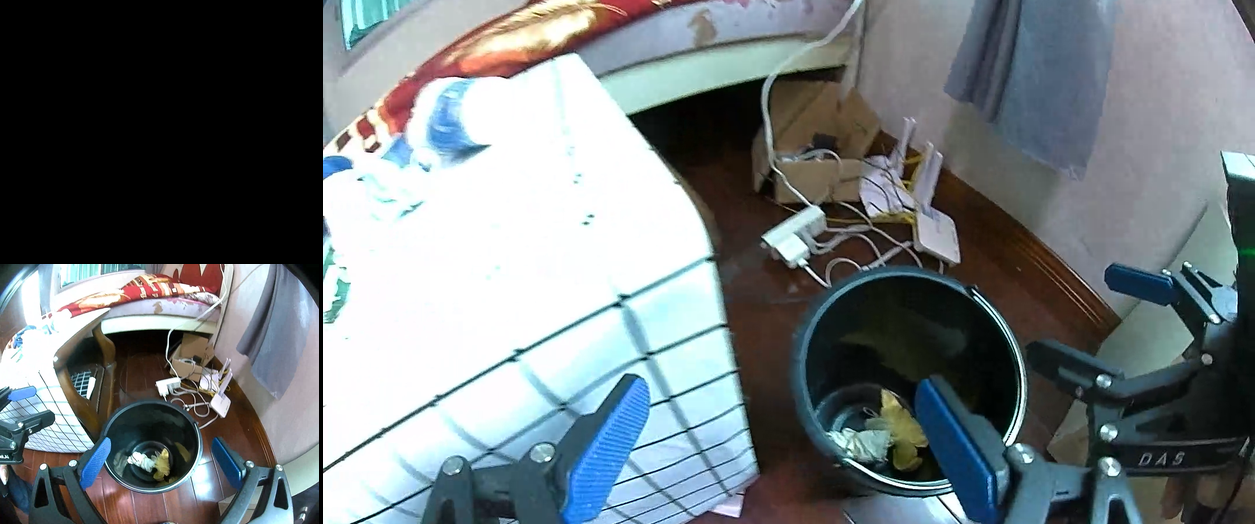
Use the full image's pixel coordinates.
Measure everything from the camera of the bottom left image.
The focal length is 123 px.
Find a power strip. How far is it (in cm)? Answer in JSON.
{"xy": [169, 385], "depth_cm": 65.2}
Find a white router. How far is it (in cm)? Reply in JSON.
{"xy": [220, 402], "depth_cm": 61.1}
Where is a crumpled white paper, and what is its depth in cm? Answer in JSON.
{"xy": [140, 461], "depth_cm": 41.2}
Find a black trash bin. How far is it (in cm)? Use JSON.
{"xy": [194, 424], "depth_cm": 29.1}
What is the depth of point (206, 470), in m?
0.432
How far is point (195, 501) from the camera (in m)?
0.349
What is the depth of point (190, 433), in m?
0.307
